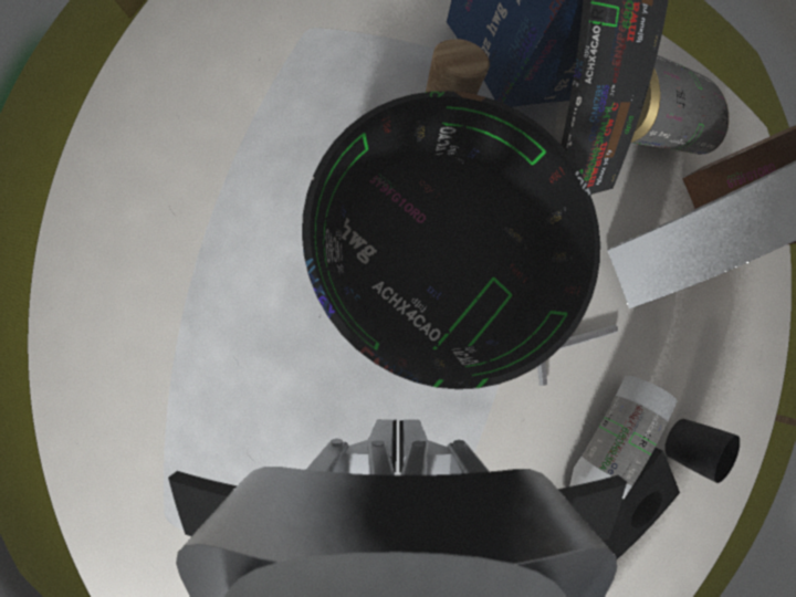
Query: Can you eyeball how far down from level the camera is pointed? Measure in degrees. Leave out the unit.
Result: 87
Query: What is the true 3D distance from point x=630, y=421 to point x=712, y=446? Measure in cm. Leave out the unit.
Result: 9.6
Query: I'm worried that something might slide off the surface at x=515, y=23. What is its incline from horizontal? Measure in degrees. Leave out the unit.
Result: 90
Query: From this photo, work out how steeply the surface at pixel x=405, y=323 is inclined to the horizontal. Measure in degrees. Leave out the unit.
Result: 0
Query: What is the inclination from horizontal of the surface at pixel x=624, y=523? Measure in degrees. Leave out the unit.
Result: 0
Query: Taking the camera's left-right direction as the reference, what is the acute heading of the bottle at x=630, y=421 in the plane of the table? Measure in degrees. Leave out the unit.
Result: 60
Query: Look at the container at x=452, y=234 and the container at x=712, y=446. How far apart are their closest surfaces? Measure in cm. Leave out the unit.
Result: 17.8
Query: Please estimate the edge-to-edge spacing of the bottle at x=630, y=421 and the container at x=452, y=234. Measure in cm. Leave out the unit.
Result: 8.2
